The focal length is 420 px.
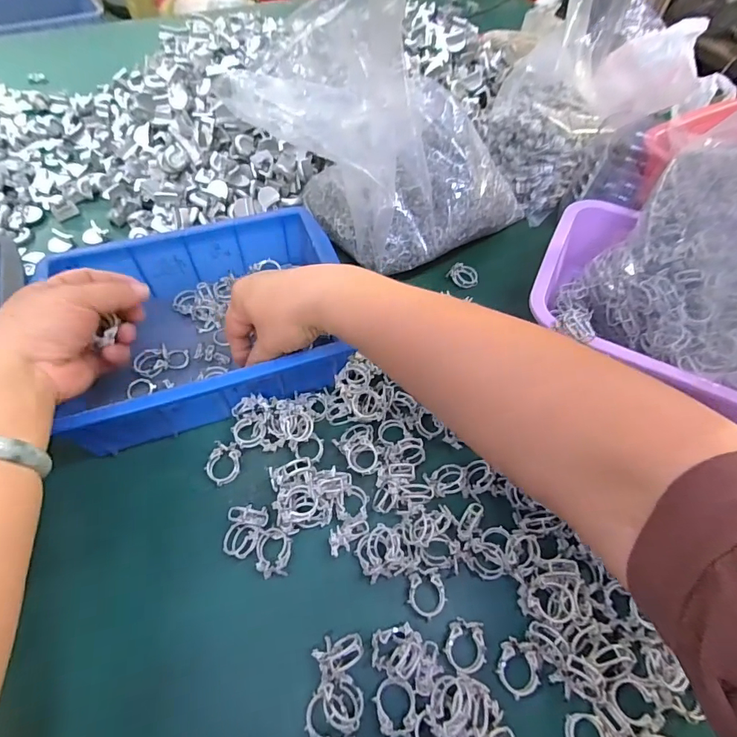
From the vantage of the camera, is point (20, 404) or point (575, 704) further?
point (575, 704)

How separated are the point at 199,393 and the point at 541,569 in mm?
276

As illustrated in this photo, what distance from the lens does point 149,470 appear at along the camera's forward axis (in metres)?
0.340

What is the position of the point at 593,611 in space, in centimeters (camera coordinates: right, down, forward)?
(15.3, 16.6, 28.9)

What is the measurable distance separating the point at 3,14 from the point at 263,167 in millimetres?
2166

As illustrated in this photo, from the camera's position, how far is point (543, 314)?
1.160 ft

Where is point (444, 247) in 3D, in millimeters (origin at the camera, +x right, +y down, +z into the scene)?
(78, -125, 437)

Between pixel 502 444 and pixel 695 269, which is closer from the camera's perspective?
pixel 502 444

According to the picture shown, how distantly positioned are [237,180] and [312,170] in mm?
87

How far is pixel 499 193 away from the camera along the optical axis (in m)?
0.459

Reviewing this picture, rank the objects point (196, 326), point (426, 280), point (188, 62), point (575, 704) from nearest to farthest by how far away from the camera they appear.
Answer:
point (575, 704)
point (196, 326)
point (426, 280)
point (188, 62)

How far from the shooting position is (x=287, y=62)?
55.0 centimetres

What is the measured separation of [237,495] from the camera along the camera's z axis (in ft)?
1.106

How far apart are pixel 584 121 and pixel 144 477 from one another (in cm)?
59.6

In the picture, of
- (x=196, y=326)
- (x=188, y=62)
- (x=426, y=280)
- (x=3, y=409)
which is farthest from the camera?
(x=188, y=62)

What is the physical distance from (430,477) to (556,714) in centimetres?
16.6

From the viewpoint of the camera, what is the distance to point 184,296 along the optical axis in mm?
422

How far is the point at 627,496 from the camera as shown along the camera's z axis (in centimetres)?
19.0

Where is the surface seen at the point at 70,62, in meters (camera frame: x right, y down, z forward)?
(-0.549, -0.564, 0.780)

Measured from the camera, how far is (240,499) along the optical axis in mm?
336

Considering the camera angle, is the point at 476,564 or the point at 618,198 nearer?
the point at 476,564

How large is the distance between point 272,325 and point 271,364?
40 millimetres

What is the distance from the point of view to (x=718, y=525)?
0.517 feet
